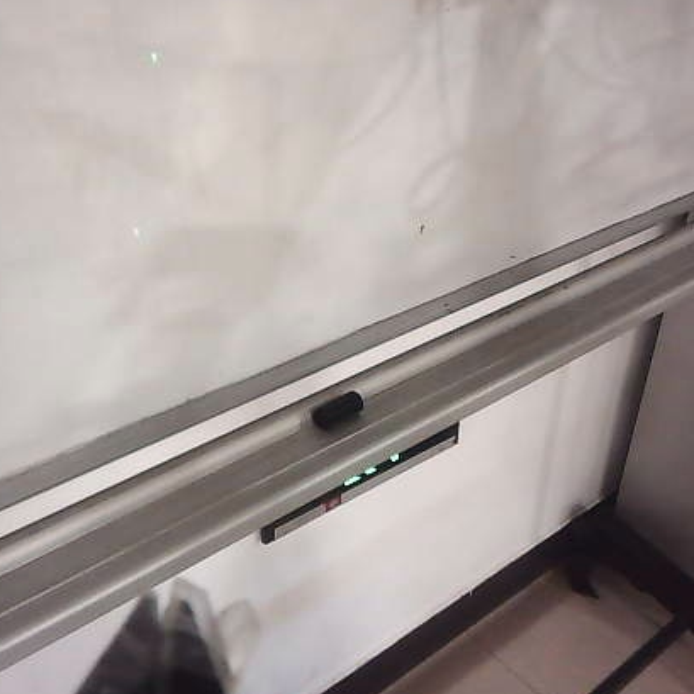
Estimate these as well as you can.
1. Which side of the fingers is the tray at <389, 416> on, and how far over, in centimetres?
11.1 to the right
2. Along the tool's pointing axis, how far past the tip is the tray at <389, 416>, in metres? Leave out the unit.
0.357
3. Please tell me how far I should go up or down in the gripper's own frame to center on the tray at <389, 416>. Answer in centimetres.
23.2 down
